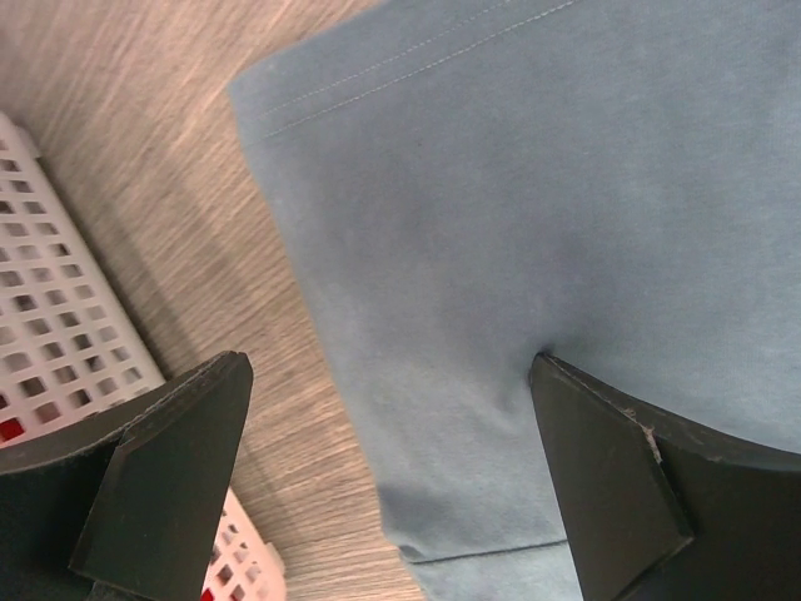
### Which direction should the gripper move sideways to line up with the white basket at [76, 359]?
Left

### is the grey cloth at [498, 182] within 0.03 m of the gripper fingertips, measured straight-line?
No

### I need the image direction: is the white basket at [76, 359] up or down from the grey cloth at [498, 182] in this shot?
Down

